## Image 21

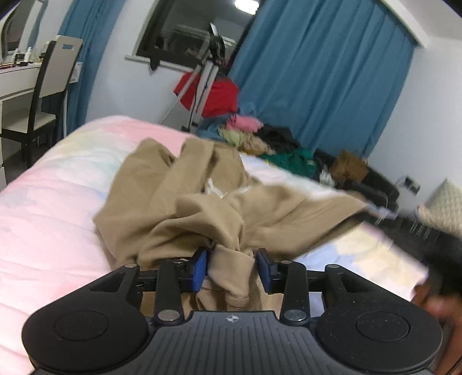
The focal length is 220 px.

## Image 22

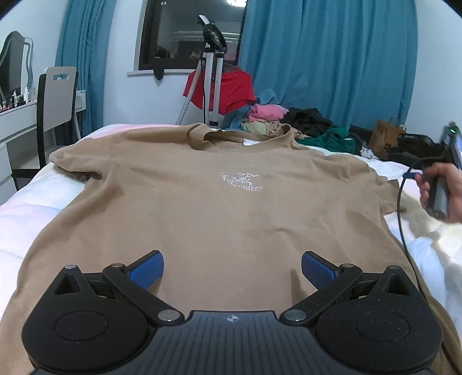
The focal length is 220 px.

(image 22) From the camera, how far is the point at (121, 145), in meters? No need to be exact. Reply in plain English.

That's 0.3 m.

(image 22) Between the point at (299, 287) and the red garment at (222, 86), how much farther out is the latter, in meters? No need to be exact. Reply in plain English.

The red garment at (222, 86) sits 0.9 m further back.

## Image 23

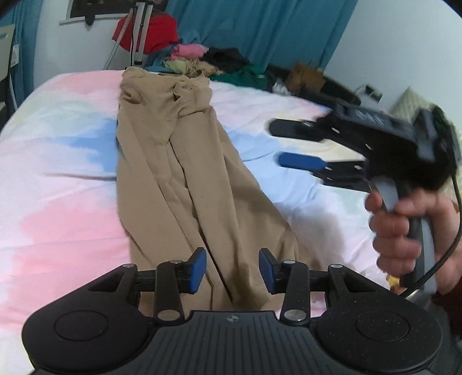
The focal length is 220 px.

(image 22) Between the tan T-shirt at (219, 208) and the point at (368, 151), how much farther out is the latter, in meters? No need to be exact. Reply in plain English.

Roughly 1.0 m.

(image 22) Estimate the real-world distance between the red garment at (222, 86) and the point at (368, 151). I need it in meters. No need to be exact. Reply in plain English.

approx 1.1 m

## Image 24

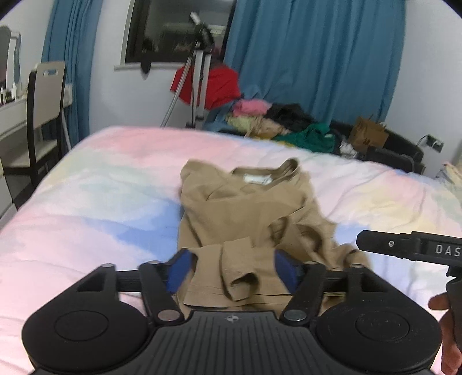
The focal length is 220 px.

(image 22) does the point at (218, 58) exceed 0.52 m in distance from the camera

Yes

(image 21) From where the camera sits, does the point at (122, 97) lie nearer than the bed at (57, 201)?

No

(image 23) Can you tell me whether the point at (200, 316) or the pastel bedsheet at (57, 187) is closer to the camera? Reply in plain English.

I'd say the point at (200, 316).

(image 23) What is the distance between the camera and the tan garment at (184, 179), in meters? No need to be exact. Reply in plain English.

Close to 0.3 m.

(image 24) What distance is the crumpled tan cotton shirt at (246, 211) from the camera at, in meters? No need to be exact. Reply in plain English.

Estimated at 0.3 m.

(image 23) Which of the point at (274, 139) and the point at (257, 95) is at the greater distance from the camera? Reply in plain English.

The point at (257, 95) is farther.

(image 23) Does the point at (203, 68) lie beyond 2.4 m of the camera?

No

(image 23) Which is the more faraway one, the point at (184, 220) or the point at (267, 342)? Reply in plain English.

The point at (184, 220), it's more distant.

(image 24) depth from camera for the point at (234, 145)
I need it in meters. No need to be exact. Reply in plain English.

It's roughly 0.6 m from the lens.

